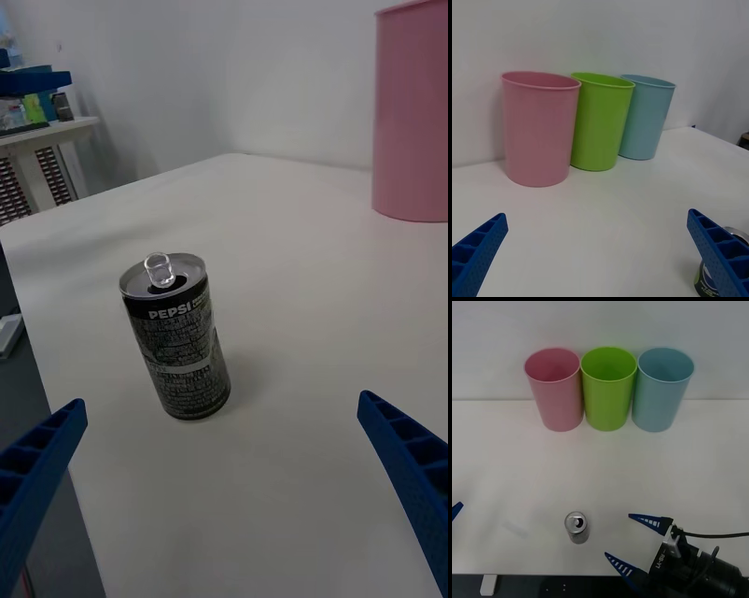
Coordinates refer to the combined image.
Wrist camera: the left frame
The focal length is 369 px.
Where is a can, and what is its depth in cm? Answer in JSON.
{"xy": [178, 337], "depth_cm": 20.8}
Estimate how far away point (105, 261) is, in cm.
51.3
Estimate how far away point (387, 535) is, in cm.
17.2
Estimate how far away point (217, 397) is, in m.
0.245
